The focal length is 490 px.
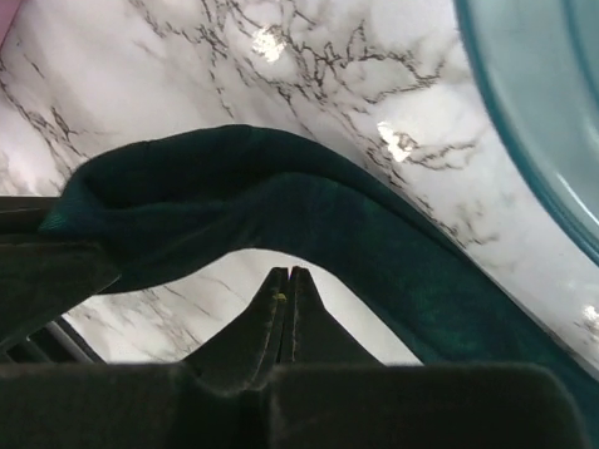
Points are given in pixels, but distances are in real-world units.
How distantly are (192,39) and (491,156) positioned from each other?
11.5cm

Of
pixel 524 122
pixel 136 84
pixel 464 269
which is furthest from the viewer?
pixel 136 84

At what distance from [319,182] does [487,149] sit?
0.06 meters

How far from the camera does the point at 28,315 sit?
9.4 centimetres

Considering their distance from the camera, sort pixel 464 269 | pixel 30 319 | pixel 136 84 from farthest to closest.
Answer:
pixel 136 84, pixel 464 269, pixel 30 319

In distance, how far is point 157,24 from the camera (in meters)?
0.19

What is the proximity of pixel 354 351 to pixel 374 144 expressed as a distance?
97 mm

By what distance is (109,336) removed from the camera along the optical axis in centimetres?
26.3

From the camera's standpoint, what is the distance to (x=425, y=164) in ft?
0.53

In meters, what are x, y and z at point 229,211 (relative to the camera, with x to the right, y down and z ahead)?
(-0.020, -0.004, 0.139)

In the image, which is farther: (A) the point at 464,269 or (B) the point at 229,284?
(B) the point at 229,284

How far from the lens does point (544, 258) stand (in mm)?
156

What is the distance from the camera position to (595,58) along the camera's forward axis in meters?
0.13

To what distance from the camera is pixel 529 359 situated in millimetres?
164

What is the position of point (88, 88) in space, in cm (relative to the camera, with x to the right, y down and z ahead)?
(-9.0, -5.9, 21.1)

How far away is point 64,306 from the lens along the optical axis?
98 millimetres

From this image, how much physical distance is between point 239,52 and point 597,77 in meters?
0.12

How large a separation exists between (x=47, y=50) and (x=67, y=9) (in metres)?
0.02

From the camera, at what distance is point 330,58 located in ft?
0.54

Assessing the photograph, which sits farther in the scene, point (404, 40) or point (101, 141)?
point (101, 141)

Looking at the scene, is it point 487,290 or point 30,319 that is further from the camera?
point 487,290

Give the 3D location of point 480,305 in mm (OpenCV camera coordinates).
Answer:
(61, 27, 165)
